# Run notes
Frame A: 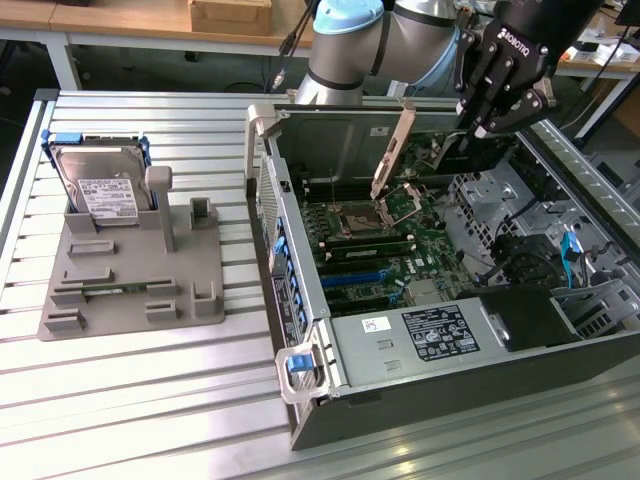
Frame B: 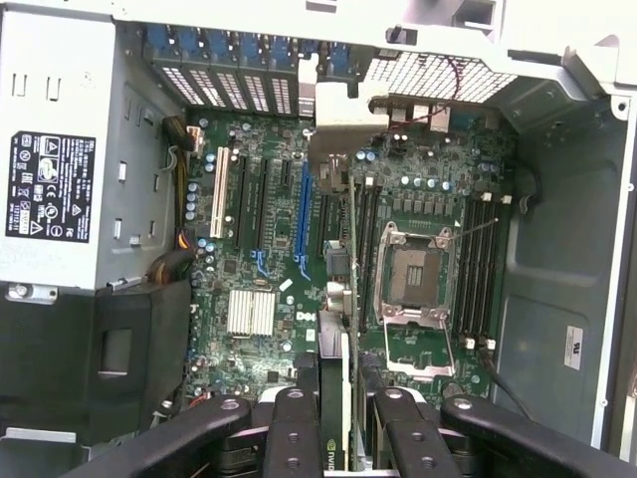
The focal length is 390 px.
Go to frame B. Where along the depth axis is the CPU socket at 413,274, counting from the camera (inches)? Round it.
I'd say 15 in.
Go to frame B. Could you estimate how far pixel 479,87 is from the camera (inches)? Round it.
Pixel 479,87 sits about 12 in away.
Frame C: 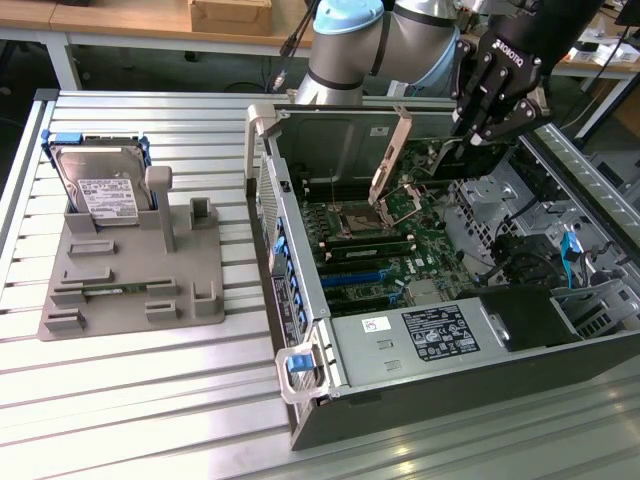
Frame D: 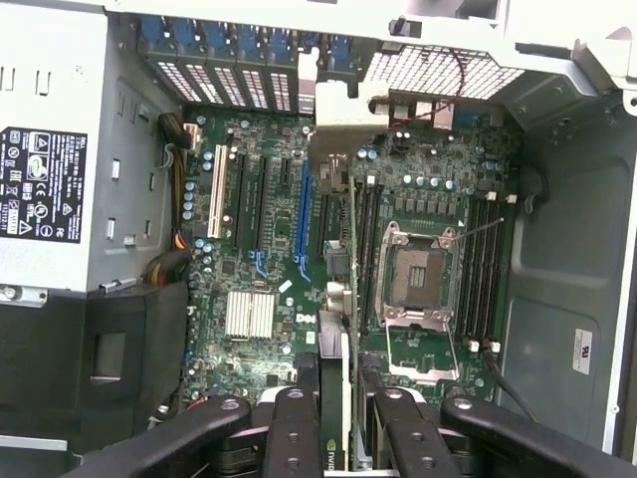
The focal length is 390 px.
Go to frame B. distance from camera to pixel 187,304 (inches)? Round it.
It's roughly 14 in from the lens.
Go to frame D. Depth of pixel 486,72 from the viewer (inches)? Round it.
I'd say 11 in.
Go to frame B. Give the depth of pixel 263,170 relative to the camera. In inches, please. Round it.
It's about 15 in away.
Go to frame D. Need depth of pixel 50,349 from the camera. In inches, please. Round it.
9 in, roughly.
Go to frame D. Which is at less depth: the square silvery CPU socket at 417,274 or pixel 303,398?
Pixel 303,398 is closer.
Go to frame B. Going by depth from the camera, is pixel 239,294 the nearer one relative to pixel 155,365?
No.
